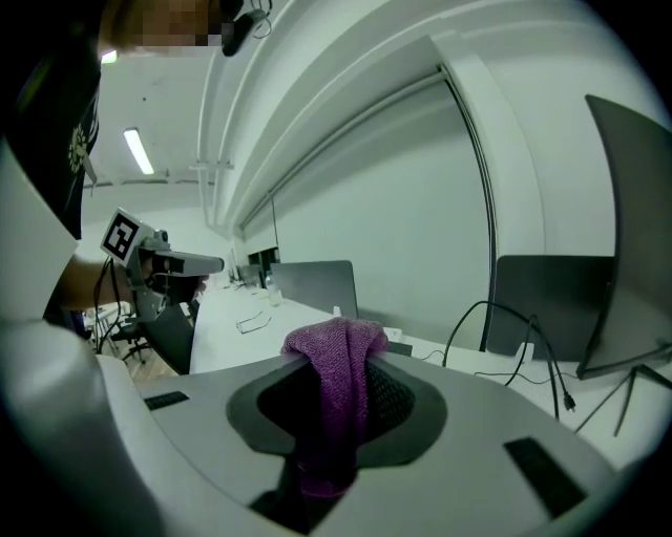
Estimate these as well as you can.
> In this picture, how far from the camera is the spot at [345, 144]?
~78.9 cm
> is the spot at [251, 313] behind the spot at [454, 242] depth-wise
yes
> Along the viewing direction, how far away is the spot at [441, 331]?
~61.1 cm
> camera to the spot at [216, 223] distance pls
~302.8 cm
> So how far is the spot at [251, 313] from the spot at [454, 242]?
~107.1 cm
